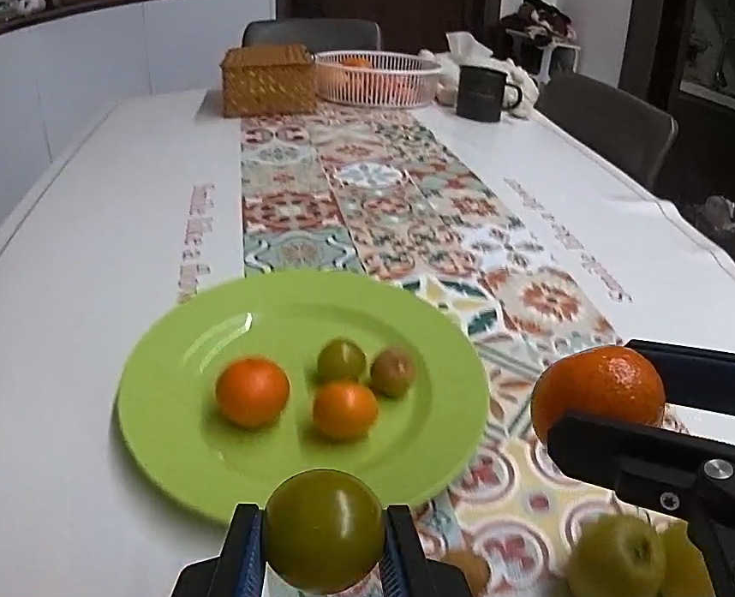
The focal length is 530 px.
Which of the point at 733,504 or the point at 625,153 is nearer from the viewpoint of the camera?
the point at 733,504

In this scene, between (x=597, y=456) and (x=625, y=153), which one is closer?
(x=597, y=456)

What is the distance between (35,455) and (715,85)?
318.8 centimetres

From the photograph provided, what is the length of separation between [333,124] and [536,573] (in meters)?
0.731

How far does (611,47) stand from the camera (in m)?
1.747

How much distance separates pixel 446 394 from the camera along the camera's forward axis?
306 millimetres

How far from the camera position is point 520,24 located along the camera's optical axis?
6.501ft

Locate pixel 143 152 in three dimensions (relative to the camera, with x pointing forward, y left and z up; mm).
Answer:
(699, 317, 222)

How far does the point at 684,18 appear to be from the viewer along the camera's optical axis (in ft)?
4.921

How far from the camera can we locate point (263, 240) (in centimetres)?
47.8

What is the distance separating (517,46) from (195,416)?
2.234 meters

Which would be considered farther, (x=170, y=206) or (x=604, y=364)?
(x=170, y=206)

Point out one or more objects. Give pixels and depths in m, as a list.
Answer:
- green plate [174,422]: 0.275 m
- tabletop [54,285]: 0.409 m
- green fruit [324,531]: 0.100 m

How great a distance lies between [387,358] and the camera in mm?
306

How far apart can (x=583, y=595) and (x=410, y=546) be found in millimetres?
156

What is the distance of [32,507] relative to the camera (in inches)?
9.02

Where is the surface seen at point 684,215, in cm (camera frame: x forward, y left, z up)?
(203.7, -141.0, 42.4)

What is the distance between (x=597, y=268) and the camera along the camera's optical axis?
19.14 inches
